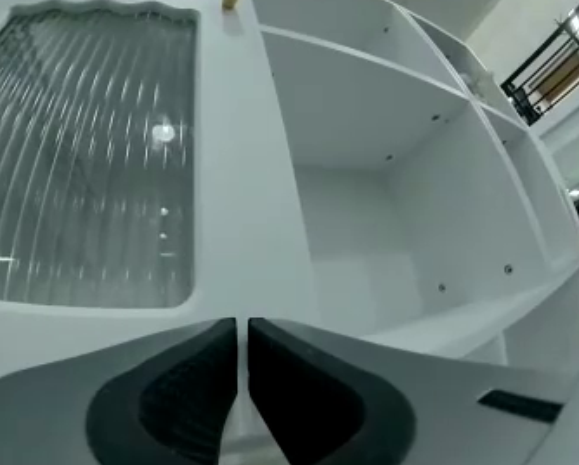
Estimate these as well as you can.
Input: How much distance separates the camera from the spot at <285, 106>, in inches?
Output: about 13.5 inches
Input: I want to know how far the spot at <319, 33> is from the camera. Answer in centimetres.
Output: about 51.9 centimetres
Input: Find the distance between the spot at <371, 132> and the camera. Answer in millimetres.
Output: about 439 millimetres
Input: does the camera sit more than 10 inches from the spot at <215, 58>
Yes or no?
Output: no
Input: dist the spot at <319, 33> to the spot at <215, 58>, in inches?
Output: about 19.8 inches
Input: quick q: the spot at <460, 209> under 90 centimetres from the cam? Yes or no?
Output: yes
